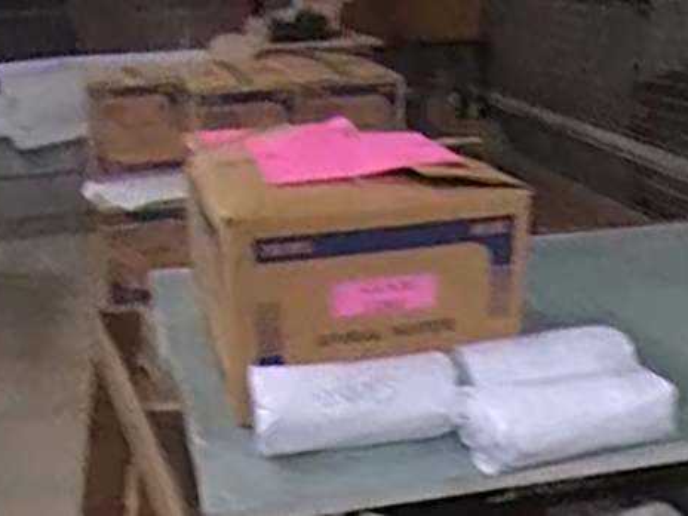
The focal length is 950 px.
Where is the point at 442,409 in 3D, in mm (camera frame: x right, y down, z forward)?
(133, 205, 1280)

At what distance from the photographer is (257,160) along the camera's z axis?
5.010ft

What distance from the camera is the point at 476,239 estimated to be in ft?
4.645

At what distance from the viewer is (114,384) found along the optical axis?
174.0 cm

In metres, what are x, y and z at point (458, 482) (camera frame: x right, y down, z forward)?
(0.146, 0.285, 1.205)

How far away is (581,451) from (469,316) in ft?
0.899

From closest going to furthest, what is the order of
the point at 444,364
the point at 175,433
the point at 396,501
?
the point at 396,501 → the point at 444,364 → the point at 175,433

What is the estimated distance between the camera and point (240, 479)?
1282mm

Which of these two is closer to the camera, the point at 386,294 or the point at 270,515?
the point at 270,515

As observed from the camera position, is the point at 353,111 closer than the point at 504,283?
No

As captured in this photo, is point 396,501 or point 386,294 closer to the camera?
point 396,501

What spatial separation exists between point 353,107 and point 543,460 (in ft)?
6.195

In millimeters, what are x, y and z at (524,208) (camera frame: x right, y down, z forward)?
(263, -73, 1388)

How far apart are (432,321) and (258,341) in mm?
260

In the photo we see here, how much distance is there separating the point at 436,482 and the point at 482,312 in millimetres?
294

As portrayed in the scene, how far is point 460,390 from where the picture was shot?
50.91 inches

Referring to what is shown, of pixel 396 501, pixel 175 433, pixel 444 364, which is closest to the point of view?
pixel 396 501

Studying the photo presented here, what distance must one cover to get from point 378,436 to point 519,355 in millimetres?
237

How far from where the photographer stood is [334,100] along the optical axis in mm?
2910

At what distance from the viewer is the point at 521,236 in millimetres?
1397

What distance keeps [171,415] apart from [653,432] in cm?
75.8

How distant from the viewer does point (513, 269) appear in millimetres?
1395

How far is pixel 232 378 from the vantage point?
59.05 inches
